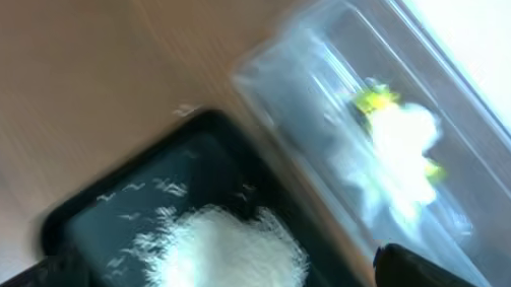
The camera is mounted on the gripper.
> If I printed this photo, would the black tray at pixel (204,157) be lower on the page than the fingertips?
no
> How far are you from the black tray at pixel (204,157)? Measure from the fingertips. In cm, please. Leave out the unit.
23.0
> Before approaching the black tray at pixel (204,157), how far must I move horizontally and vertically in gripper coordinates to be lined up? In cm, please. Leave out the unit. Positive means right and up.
[-2.3, -7.9]
